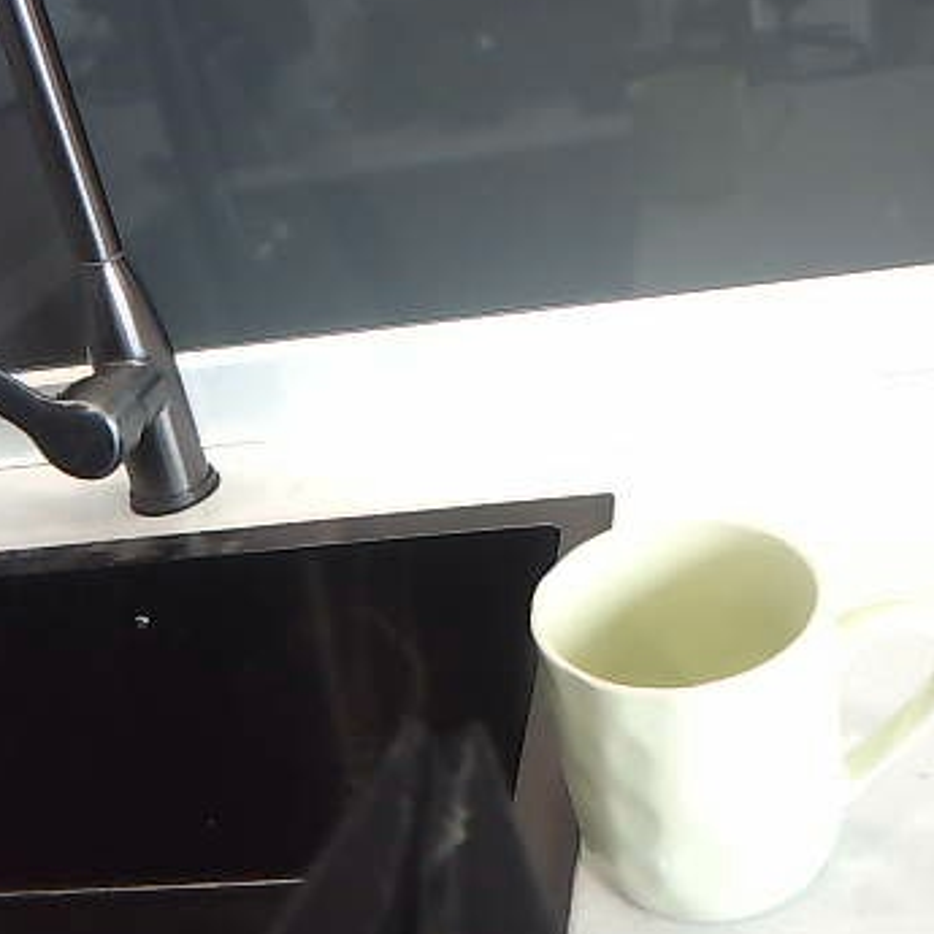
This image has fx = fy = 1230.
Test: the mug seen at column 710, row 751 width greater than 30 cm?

no

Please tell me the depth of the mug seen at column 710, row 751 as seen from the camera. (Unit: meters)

Roughly 0.341 m.

